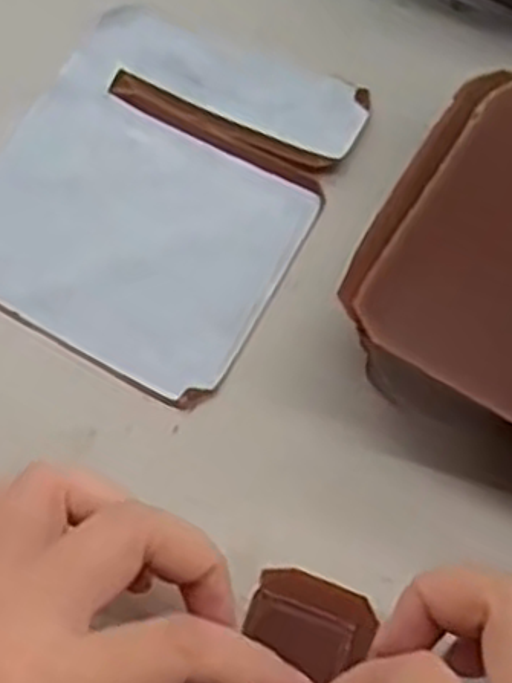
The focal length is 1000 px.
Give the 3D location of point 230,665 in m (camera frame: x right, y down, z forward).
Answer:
(-0.007, 0.083, 0.261)

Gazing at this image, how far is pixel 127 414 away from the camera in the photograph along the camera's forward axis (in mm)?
326

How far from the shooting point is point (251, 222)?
34.8cm

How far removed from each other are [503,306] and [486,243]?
20mm

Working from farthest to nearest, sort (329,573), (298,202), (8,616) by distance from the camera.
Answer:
(298,202), (329,573), (8,616)

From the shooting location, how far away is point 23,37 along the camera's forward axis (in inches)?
14.31

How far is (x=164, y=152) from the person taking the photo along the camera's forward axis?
357 mm

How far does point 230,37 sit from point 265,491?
169 mm

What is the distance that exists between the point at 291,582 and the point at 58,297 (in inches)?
4.82

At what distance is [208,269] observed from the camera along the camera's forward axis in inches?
13.51

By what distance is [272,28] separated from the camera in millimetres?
373

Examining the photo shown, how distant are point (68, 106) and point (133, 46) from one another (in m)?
0.034

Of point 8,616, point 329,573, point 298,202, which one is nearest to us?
point 8,616

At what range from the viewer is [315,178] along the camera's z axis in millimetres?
352

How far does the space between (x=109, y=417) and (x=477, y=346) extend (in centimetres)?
11.8

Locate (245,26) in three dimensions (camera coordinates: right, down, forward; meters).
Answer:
(-0.004, -0.118, 0.373)

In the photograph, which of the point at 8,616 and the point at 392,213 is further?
the point at 392,213

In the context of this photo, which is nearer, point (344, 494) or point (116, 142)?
point (344, 494)

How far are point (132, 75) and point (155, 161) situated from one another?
0.035 meters

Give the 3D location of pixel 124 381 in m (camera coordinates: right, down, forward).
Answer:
(-0.043, 0.013, 0.329)

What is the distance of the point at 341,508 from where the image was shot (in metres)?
0.319

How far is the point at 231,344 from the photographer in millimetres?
335

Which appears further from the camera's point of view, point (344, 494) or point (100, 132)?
point (100, 132)
